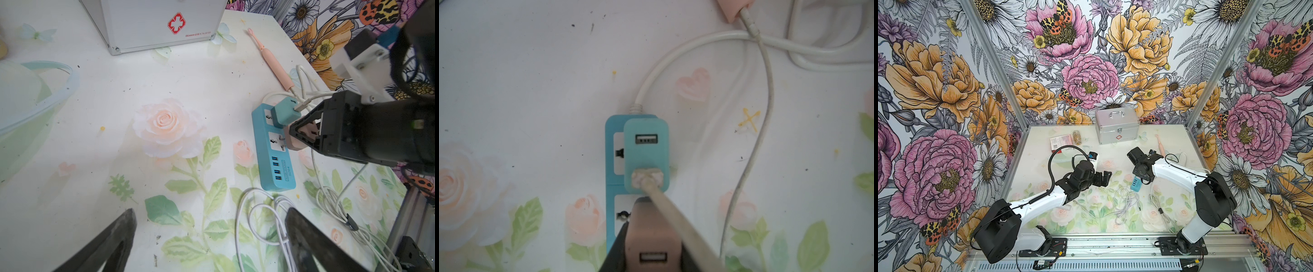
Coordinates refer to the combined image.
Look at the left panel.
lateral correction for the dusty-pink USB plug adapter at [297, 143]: Right
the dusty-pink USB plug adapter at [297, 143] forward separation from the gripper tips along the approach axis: 16 centimeters
